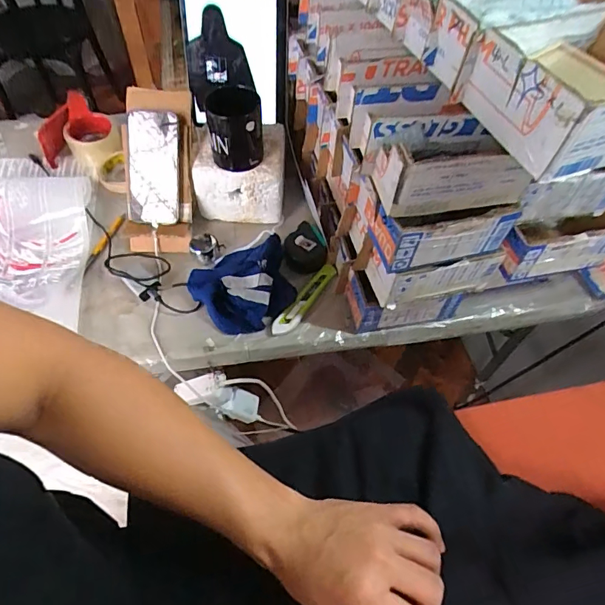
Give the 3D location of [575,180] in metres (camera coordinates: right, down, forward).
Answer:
(0.329, -0.147, 0.538)

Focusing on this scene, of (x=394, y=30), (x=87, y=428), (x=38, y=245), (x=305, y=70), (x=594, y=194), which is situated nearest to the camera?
(x=87, y=428)

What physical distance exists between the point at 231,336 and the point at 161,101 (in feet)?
1.308

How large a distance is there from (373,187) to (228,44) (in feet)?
1.334

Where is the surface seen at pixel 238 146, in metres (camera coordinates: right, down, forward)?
(-0.099, -0.241, 0.689)

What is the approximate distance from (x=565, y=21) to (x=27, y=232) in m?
0.805

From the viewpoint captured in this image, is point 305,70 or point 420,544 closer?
point 420,544

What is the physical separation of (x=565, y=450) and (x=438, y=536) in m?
0.194

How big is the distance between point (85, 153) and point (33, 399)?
0.746m

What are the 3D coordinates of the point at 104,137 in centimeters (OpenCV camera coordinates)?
(-39.2, -32.6, 88.1)

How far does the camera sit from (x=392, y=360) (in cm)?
152.8

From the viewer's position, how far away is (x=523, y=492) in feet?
1.301

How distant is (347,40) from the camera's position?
554mm

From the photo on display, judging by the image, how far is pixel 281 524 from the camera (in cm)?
33.5

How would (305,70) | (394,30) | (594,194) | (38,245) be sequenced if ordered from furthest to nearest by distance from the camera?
(38,245), (305,70), (594,194), (394,30)

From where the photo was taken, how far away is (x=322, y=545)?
32.5 centimetres

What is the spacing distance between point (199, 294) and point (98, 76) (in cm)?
236.7

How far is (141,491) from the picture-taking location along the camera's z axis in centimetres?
33.5

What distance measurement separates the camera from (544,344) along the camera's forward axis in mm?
1053

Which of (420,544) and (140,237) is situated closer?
(420,544)

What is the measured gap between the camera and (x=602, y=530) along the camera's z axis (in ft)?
1.231

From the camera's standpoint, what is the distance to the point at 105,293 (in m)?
0.708

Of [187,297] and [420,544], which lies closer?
[420,544]
